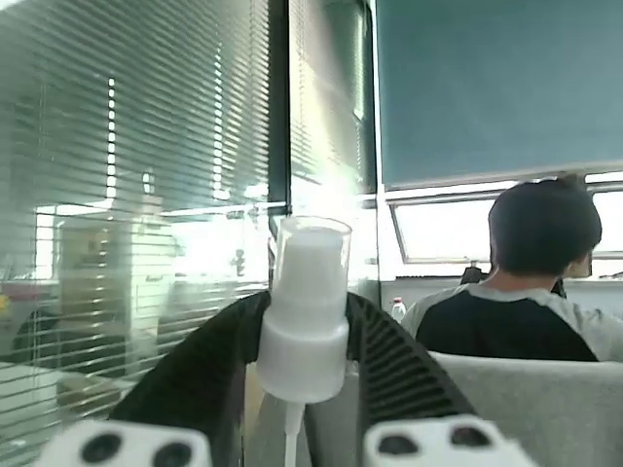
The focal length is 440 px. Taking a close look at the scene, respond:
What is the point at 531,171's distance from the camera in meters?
1.666

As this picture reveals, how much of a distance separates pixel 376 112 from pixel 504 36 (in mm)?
563

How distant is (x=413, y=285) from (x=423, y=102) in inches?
31.50

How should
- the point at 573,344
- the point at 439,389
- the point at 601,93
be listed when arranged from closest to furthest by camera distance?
the point at 439,389 < the point at 573,344 < the point at 601,93

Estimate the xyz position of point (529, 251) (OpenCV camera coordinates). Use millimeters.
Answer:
(397, 33, 837)

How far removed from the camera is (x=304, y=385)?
120 millimetres

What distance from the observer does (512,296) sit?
0.828m

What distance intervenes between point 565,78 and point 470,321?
124.6 cm

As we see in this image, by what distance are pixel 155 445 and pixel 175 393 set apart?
0.057ft

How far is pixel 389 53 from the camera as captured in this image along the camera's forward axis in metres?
1.879

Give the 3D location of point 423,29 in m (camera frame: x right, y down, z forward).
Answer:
(0.429, -0.846, 1.823)

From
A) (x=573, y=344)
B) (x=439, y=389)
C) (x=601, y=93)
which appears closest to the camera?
(x=439, y=389)

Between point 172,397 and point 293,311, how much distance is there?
0.132ft

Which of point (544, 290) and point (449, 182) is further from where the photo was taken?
point (449, 182)

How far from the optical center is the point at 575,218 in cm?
81.6

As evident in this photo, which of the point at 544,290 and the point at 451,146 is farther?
the point at 451,146

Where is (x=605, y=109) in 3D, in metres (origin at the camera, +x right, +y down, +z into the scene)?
(1.020, -0.445, 1.570)

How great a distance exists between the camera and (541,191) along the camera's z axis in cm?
85.1

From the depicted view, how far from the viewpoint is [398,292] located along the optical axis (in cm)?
202.5

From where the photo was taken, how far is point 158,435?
0.238ft

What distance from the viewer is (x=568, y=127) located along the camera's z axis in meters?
1.618

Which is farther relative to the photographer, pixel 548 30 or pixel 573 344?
pixel 548 30

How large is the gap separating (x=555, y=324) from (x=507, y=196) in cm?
26.3
